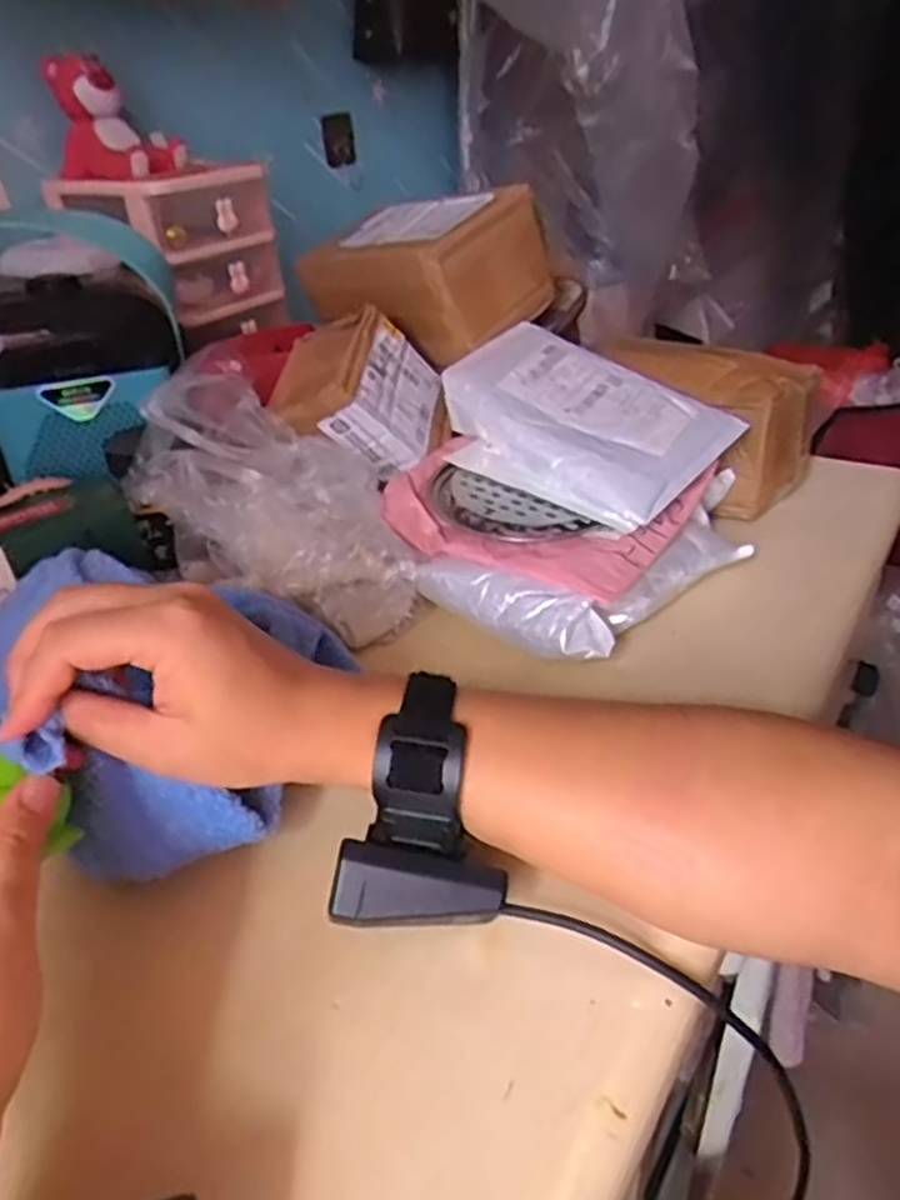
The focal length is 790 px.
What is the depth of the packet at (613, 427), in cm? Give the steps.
Edges: (445, 370), (693, 481)
Physical size ~ 19.4 cm
Size in pixels = sqrt((693 - 445)**2 + (481 - 370)**2) = 272 px
Depth = focal length * physical size / size in pixels = 790 * 19.4 / 272 = 56.3 cm
